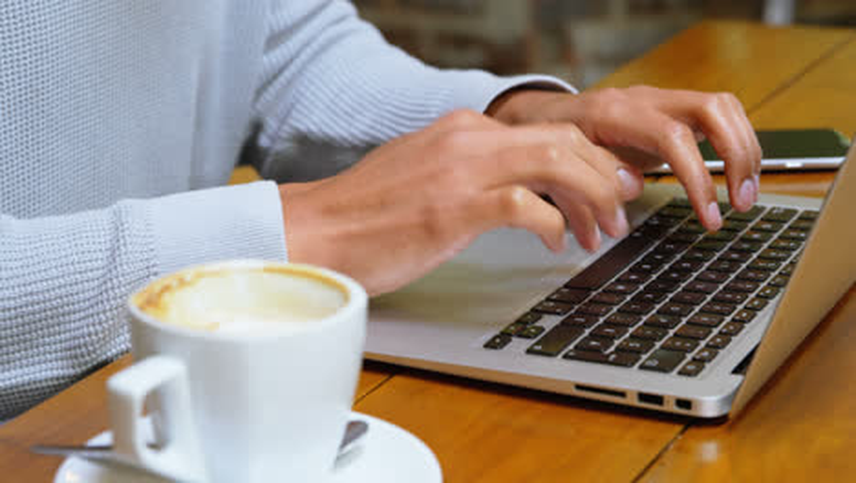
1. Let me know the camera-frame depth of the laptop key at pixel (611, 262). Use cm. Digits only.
96.3
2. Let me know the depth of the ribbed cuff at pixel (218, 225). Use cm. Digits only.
93.0
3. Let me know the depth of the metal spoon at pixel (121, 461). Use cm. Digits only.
70.7
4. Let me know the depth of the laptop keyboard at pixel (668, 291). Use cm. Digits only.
91.0
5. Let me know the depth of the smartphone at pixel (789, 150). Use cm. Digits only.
116.8
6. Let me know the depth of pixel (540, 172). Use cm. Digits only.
92.0
